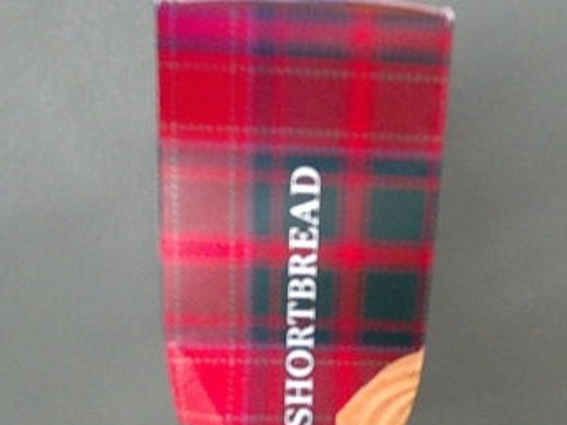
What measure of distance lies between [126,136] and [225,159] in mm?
277

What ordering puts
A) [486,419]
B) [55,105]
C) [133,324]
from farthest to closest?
[486,419]
[133,324]
[55,105]

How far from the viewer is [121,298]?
0.376 meters

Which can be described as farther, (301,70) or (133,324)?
(133,324)

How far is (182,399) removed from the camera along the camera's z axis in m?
0.096

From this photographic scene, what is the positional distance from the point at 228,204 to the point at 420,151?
0.091ft

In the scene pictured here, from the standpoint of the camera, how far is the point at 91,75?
0.347m

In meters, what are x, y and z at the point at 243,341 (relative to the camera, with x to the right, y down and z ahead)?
(-0.006, 0.019, 0.094)

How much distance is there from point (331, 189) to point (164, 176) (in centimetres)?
2.3

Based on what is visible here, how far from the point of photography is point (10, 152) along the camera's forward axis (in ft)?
1.153

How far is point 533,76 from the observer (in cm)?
37.1

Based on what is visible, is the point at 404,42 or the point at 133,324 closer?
the point at 404,42

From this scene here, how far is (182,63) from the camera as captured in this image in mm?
88

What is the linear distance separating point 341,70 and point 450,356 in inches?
13.98

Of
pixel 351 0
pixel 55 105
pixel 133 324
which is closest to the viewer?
pixel 351 0

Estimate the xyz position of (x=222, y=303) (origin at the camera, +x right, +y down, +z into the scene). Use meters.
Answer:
(-0.009, 0.013, 0.093)

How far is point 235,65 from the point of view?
8.8 cm

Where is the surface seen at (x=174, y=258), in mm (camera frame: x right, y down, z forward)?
(-15, 7, 93)

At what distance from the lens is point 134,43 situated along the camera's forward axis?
34.5 cm

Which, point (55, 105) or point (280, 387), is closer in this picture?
point (280, 387)

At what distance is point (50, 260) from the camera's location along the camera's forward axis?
0.366 meters
